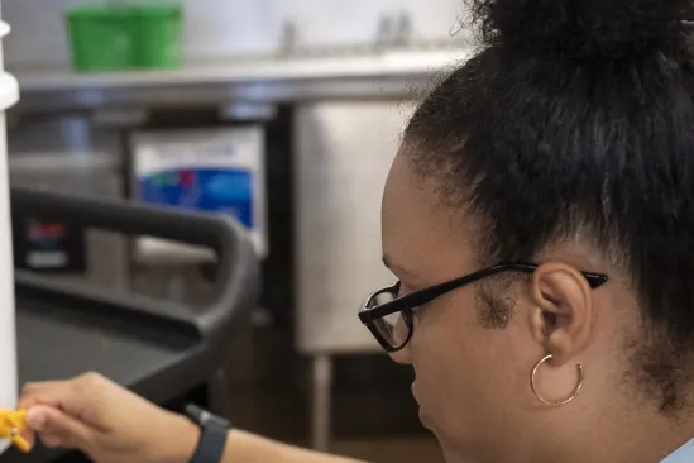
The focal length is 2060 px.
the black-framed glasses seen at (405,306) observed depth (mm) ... 1314
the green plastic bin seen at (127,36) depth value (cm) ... 349
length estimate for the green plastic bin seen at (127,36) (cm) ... 19
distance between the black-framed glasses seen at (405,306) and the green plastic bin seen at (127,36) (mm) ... 2249
